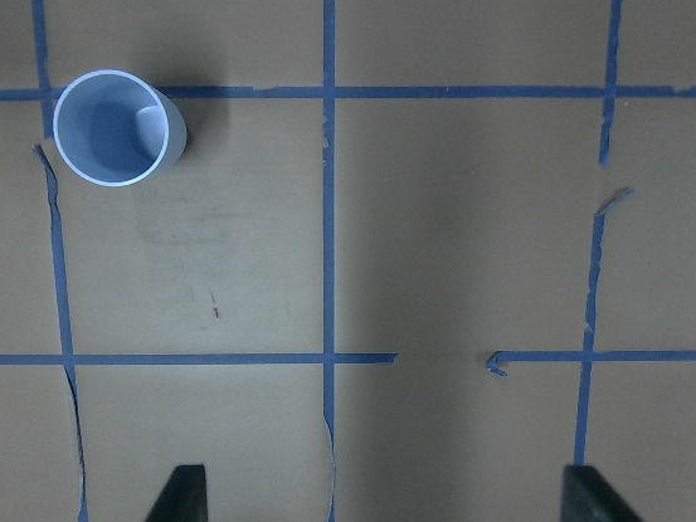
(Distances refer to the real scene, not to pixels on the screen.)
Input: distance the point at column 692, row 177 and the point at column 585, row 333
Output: 16.5 cm
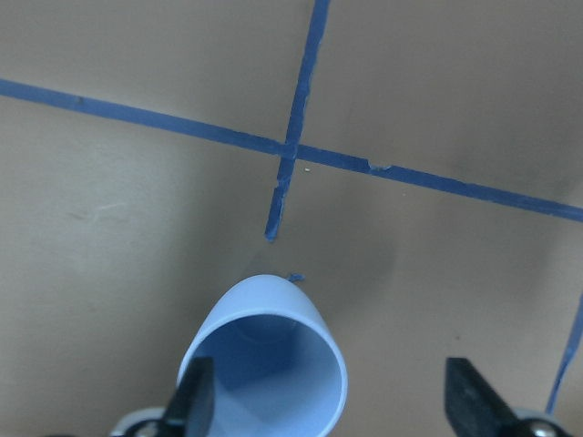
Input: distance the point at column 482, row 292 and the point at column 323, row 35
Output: 21.4 cm
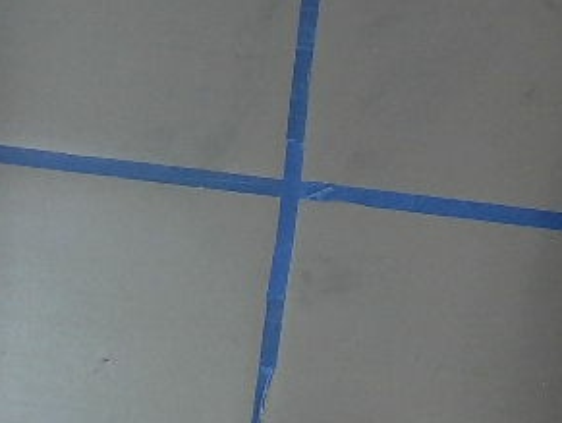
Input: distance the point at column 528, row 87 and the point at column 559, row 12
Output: 4.3 cm
